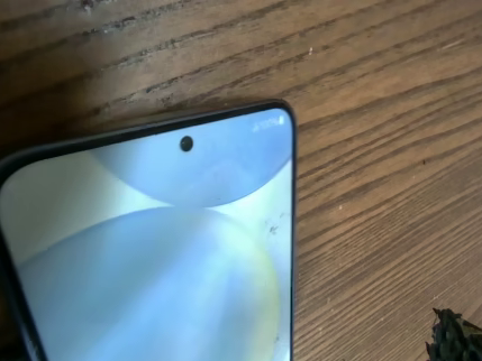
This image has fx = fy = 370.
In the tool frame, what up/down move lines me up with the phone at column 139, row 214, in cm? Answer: Shift 3.1 centimetres up.
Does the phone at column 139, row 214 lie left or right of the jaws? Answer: Left.
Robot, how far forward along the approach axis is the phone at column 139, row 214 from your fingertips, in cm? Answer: 0.6 centimetres from the fingertips.
